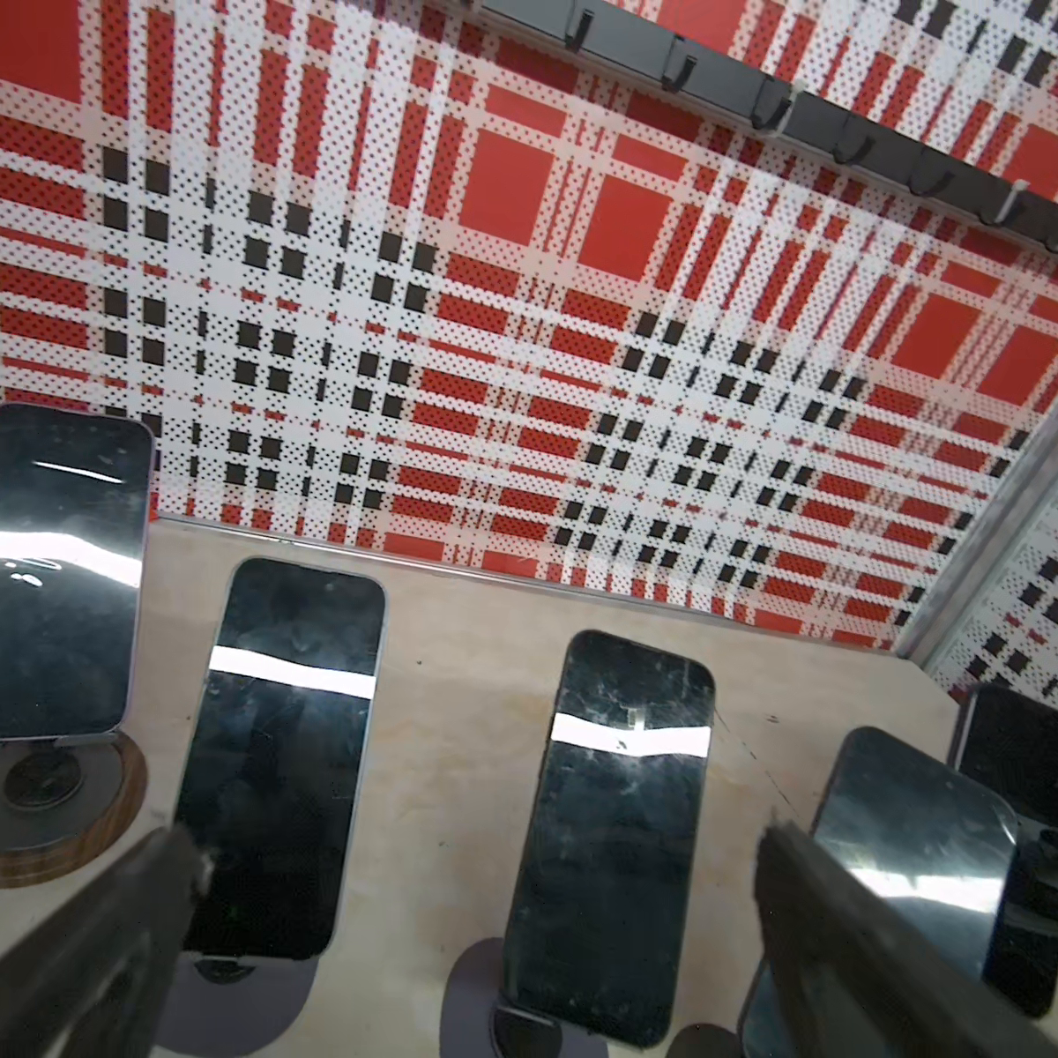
[INFO] breadth of the phones near (x=279, y=760): 69mm
[INFO] measured depth of the phones near (x=279, y=760): 247mm
[INFO] the stand near (x=36, y=824) camera range: 292mm
